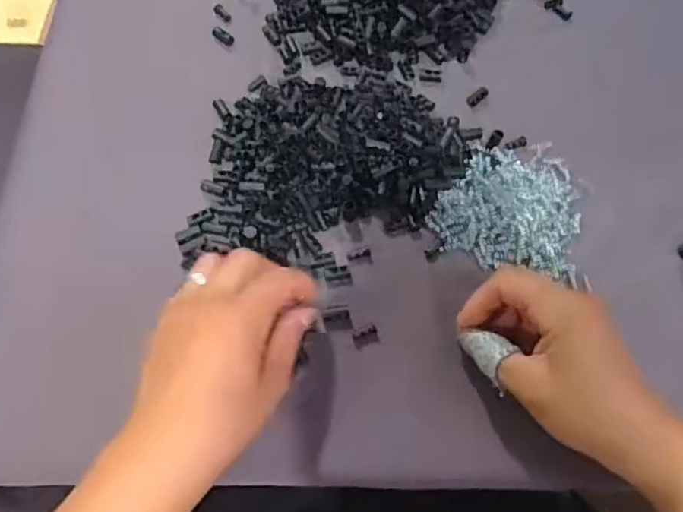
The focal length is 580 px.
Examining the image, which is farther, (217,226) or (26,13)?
(26,13)

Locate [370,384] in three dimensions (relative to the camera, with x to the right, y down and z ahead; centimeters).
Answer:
(1.9, 8.4, 37.6)

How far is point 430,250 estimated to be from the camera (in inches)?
16.11

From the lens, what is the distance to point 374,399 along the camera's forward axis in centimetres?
37.3

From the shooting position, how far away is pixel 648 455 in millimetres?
290

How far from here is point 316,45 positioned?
49.0 cm

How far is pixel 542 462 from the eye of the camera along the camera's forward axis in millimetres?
347

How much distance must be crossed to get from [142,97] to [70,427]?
0.312 m

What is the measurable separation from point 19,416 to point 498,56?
1.678 feet

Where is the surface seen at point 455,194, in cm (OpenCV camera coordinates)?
(8.2, -4.5, 41.4)

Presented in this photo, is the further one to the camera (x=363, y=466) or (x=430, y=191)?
(x=430, y=191)

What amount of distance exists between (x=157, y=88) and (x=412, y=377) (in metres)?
0.394

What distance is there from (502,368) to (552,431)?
0.140 ft

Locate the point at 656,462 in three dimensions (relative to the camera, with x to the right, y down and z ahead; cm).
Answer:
(16.0, 10.5, 28.8)

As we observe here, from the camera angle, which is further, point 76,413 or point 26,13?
point 26,13

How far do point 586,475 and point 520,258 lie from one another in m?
0.146

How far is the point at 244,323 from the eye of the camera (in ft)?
0.966

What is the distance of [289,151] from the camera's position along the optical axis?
0.418 meters

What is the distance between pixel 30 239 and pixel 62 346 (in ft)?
0.283

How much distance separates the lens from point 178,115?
1.943ft

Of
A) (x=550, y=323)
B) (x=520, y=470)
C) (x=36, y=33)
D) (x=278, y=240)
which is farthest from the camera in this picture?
(x=36, y=33)

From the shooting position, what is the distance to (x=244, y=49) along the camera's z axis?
0.495 meters

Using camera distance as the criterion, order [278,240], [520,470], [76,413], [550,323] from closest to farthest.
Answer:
[550,323], [520,470], [278,240], [76,413]
